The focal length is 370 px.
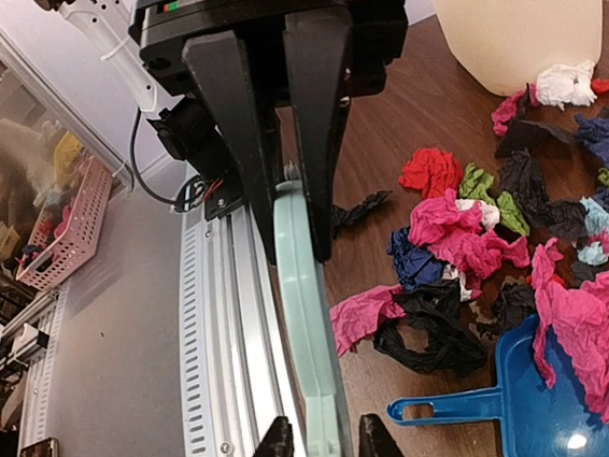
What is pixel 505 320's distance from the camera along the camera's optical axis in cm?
19.6

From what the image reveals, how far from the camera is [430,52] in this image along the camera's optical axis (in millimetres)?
496

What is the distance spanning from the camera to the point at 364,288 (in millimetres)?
315

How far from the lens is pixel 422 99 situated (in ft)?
1.425

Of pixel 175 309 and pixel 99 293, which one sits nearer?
pixel 175 309

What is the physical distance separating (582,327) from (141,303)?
19.58 inches

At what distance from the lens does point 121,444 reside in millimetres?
335

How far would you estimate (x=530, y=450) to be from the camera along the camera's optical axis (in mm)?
172

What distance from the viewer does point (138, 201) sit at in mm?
668

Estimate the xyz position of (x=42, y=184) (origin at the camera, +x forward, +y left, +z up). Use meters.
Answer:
(1.037, 0.909, 0.157)

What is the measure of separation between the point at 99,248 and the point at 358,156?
53.1 centimetres

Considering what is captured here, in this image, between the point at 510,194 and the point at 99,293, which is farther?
the point at 99,293

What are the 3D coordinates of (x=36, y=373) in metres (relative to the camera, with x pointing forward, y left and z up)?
(0.522, 0.510, -0.268)

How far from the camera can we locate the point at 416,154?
1.205ft

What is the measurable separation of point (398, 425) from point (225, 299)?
0.231 m

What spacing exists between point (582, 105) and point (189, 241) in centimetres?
52.1

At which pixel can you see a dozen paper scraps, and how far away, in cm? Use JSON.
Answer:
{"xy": [450, 224], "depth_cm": 27.0}

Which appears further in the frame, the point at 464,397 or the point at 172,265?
the point at 172,265
